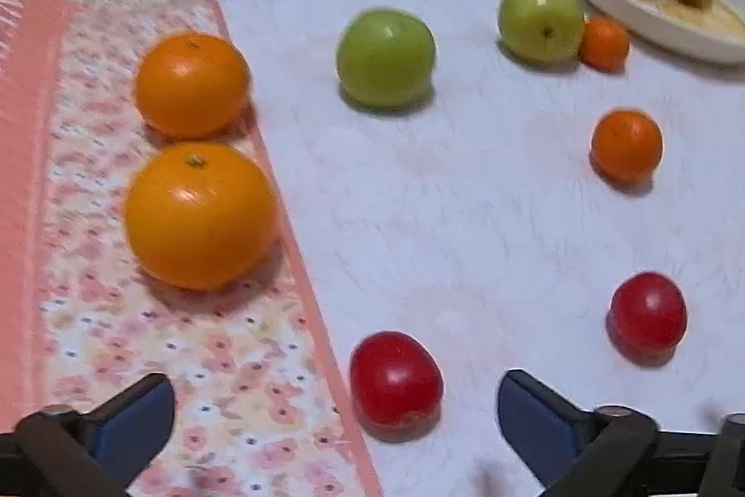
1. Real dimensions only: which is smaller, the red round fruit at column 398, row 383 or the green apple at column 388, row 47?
red round fruit
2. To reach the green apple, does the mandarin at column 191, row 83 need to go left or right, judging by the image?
right
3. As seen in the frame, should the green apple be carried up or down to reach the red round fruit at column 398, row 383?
down
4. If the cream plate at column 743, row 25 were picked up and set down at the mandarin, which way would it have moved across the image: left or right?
left
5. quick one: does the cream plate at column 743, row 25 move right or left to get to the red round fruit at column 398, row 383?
left
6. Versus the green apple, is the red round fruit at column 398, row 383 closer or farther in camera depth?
closer
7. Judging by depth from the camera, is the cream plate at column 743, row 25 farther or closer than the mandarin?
farther
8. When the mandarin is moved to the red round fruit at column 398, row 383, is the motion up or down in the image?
down
